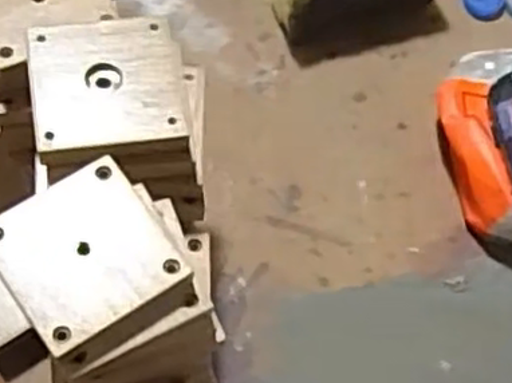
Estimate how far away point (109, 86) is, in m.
0.47
